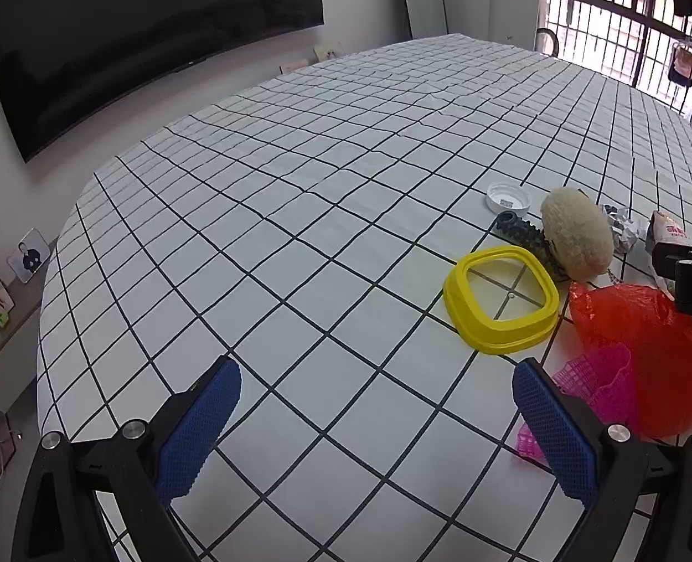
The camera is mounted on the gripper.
point [293, 236] range from camera: 263 mm
the tabletop located at [289, 204] distance to camera: 289 mm
the tabletop located at [289, 204] to point [377, 117] dist: 202 mm
point [354, 41] depth value: 1581 mm
